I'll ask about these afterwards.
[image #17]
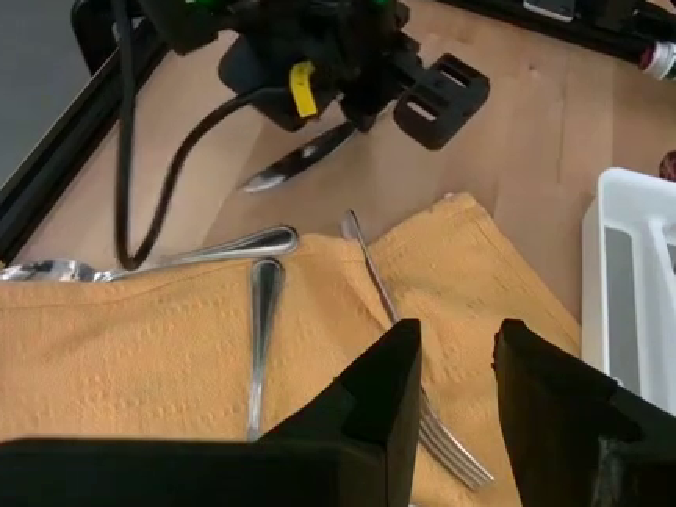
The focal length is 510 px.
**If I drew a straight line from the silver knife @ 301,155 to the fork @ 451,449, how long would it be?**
233 mm

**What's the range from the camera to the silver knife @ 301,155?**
389 mm

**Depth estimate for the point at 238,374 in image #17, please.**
300 mm

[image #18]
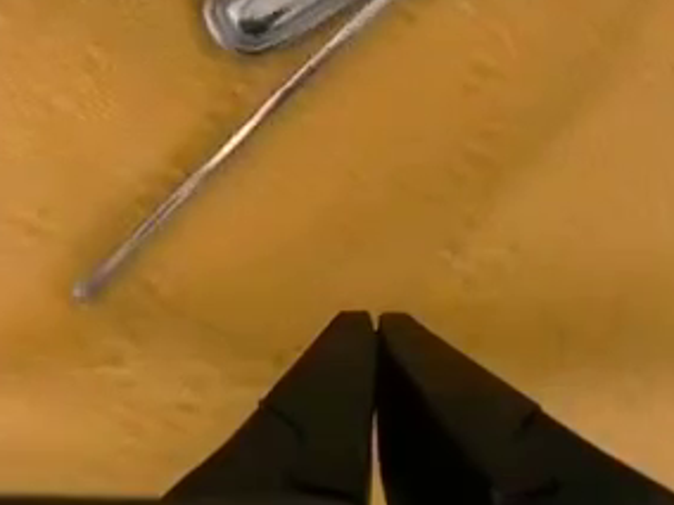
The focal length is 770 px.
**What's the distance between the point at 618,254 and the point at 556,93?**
40 mm

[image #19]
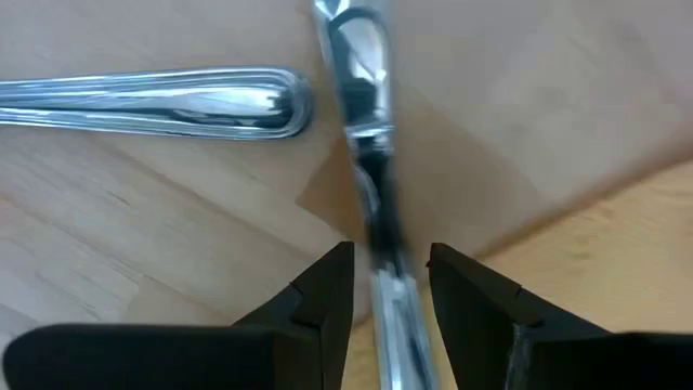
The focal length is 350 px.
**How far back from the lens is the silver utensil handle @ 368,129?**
104 mm

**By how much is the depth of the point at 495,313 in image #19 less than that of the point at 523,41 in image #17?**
416 mm

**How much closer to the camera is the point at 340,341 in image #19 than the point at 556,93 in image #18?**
90 mm

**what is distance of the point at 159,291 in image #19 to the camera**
115 mm

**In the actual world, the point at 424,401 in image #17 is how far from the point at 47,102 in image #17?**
1558 mm

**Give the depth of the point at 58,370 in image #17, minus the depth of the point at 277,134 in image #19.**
187 mm

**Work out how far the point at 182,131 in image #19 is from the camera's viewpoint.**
102 mm

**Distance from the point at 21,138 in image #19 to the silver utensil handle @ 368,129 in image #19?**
101 mm

